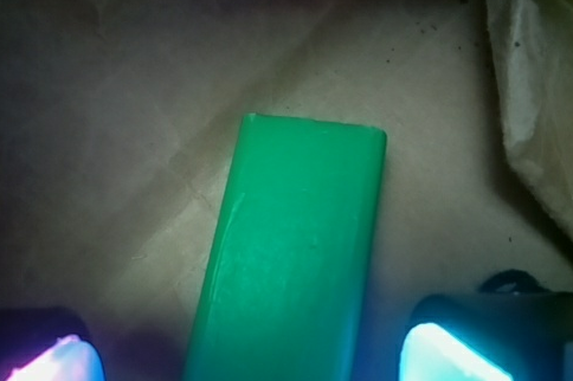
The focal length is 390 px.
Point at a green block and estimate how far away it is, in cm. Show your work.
Position in the image: (275, 328)
Endpoints: (206, 271), (361, 300)
Apparent span = sqrt((361 - 206)^2 + (300 - 271)^2) = 158 px
Real span ≈ 2.8 cm
Distance = focal length * real span / apparent span = 390 * 2.8 / 158 = 6.9 cm
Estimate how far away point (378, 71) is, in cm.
8.8
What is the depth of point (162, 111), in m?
0.085
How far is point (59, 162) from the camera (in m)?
0.080
